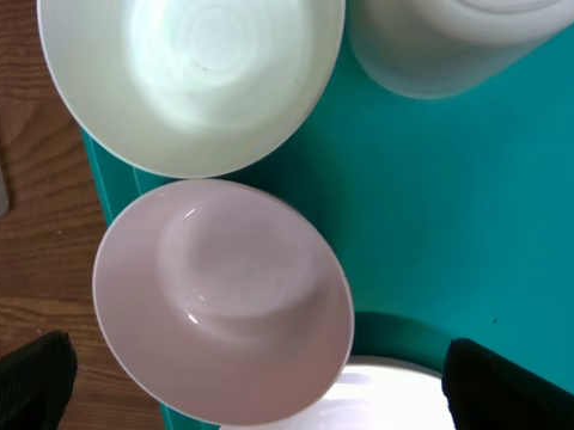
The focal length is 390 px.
Give the depth of the surface at (555, 47) relative to the camera.
a: 0.08 m
b: 0.17 m
b
Give the depth of the surface at (484, 59) relative to the camera.
a: 0.06 m
b: 0.12 m
b
Give the depth of the surface at (317, 182) relative to the camera.
a: 0.20 m
b: 0.14 m
a
Give the depth of the surface at (109, 272) relative to the camera.
a: 0.18 m
b: 0.10 m
a
Give the depth of the surface at (246, 161) relative to the camera.
a: 0.15 m
b: 0.32 m
a
Give the depth of the surface at (567, 141) relative to the camera.
a: 0.09 m
b: 0.12 m
c: 0.18 m
c
What's the depth of the surface at (533, 183) in this frame?
a: 0.18 m
b: 0.27 m
c: 0.12 m
a
